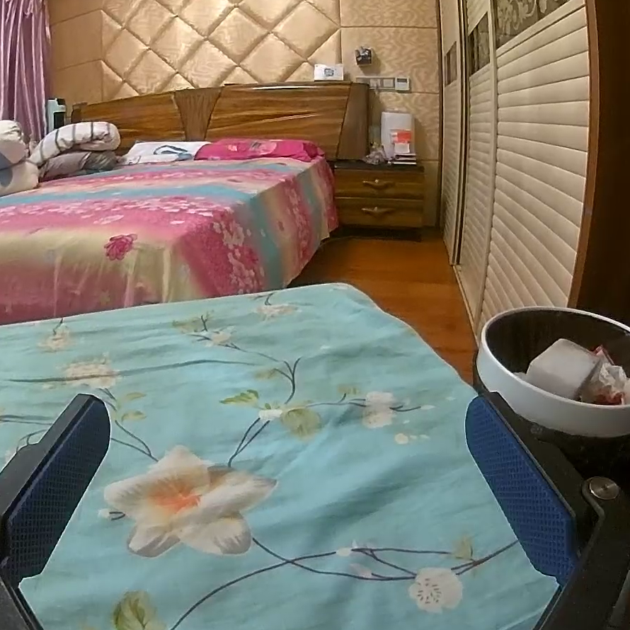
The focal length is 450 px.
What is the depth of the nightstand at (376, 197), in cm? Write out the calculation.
Actual size ~ 32.8 cm
Edge pixels: (375, 228), (379, 165)
Apparent size = sqrt((379 - 375)**2 + (228 - 165)**2) = 63 px
Depth = focal length * actual size / apparent size = 450 * 32.8 / 63 = 234.3 cm
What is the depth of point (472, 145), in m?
1.561
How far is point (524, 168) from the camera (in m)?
0.895
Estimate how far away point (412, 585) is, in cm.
17.5
